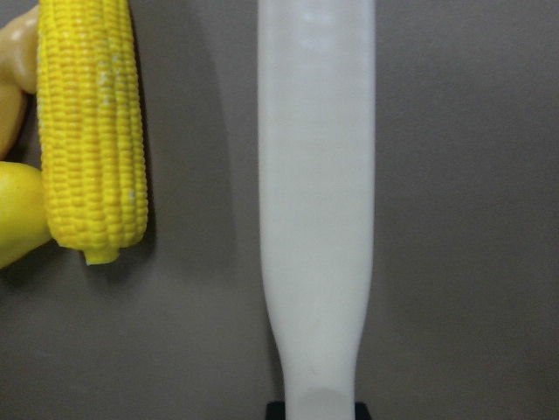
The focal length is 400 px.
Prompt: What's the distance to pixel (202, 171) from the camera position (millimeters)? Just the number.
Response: 236

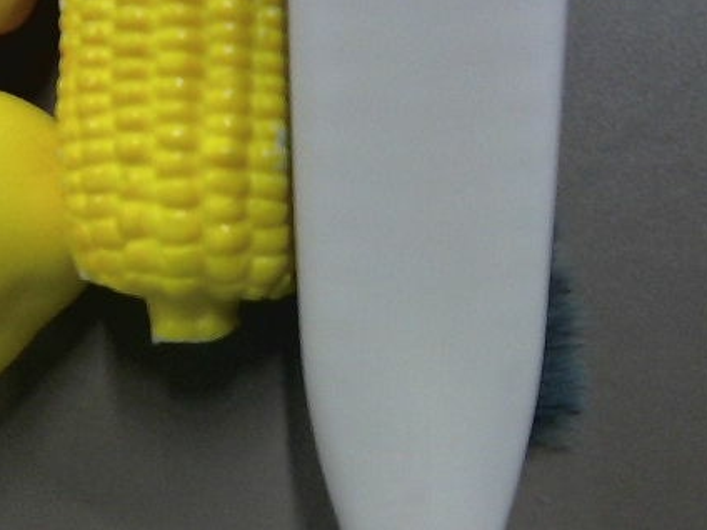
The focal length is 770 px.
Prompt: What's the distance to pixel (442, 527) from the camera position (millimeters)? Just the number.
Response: 117

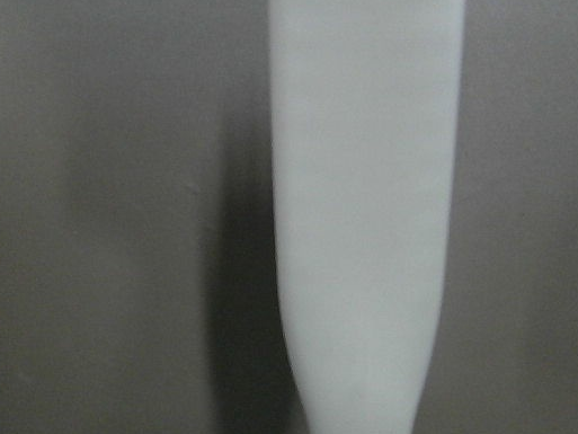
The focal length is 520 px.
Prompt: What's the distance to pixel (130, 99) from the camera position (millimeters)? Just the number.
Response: 265

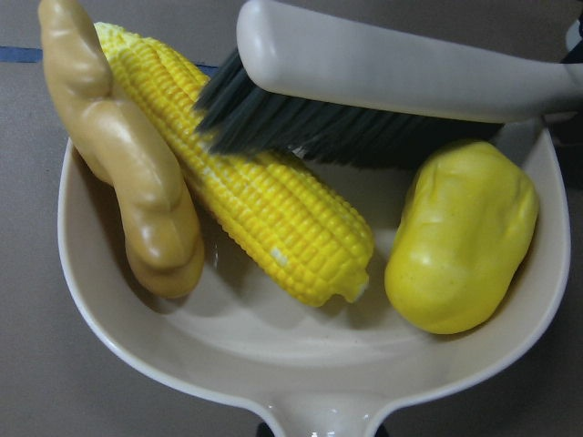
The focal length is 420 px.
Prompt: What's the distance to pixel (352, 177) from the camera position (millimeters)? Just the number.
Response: 226

